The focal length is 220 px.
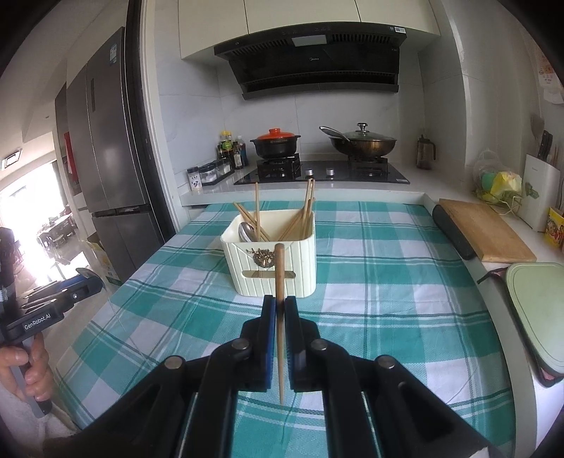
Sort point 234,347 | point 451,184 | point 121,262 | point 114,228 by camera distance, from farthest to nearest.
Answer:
point 121,262 → point 114,228 → point 451,184 → point 234,347

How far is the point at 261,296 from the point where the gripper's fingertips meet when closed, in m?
0.293

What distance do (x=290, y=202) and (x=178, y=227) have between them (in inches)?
21.61

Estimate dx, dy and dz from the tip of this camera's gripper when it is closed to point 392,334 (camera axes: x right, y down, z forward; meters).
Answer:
(0.183, 0.111, 0.166)

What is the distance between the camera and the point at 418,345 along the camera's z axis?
263 mm

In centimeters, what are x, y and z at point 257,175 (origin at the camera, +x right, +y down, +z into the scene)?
(-10.5, -34.0, 103.5)

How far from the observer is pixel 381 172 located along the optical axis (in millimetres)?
858

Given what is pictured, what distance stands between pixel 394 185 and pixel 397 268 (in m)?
0.449

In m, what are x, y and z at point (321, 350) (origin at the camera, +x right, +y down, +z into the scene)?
(0.015, 0.037, 0.068)

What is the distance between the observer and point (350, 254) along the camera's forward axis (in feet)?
1.622

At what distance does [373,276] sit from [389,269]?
47 mm

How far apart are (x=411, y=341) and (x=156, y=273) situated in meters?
0.603

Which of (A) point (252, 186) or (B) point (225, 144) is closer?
(A) point (252, 186)

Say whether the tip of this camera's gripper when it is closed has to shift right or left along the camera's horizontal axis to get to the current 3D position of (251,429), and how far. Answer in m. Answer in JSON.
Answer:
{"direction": "left", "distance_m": 0.035}

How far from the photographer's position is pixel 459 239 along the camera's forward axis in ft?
1.287

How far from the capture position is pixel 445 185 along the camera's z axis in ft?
2.289

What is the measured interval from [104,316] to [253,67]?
1.260m

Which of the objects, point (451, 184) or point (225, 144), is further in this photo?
point (225, 144)

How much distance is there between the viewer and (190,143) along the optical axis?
963mm

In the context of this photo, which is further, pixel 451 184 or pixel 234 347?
pixel 451 184

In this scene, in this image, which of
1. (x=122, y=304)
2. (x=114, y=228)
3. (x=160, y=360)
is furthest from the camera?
(x=114, y=228)

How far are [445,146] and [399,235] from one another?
0.682 metres

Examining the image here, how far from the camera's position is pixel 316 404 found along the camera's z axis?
0.223 m

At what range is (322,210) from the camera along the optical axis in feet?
2.354

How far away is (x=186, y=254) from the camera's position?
595 mm

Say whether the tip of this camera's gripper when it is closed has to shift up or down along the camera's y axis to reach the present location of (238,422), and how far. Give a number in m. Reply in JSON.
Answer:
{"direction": "down", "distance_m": 0.197}

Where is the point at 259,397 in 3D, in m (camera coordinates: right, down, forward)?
(-0.026, 0.210, 0.241)
